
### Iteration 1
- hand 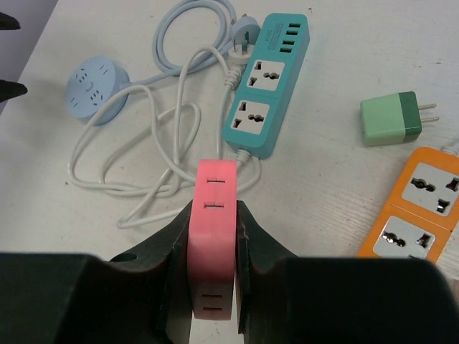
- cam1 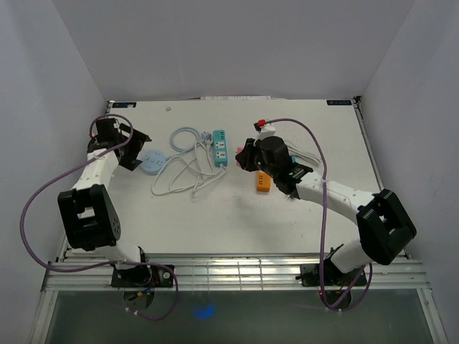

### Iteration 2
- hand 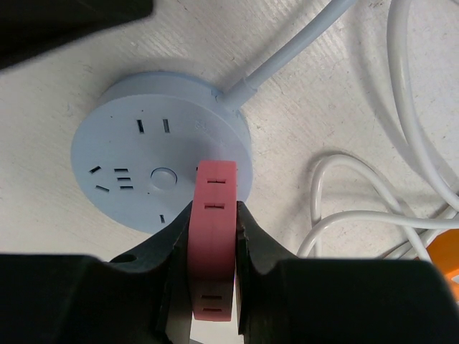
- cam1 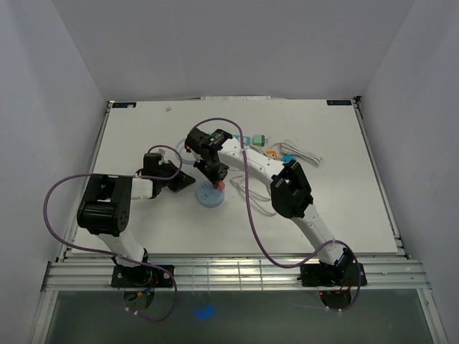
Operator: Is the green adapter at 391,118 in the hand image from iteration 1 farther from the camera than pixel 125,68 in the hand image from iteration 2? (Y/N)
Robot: Y
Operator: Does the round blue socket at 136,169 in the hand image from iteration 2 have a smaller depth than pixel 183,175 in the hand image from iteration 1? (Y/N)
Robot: Y
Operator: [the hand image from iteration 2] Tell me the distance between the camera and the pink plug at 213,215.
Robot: 10 cm
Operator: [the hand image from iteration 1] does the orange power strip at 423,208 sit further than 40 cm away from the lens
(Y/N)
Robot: N
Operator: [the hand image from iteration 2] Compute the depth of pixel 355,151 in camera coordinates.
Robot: 18 cm
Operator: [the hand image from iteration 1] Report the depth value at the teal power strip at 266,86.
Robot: 29 cm
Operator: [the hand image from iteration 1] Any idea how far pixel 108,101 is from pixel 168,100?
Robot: 8 cm
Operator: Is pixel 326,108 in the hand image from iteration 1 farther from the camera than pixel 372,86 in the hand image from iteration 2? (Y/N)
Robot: Y
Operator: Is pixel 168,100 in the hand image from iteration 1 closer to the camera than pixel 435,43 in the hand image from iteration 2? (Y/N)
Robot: N
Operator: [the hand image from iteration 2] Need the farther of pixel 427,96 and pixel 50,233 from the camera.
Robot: pixel 50,233
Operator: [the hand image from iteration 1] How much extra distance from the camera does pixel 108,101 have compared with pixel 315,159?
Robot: 9 cm
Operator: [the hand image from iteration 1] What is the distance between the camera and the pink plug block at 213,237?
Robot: 10 cm
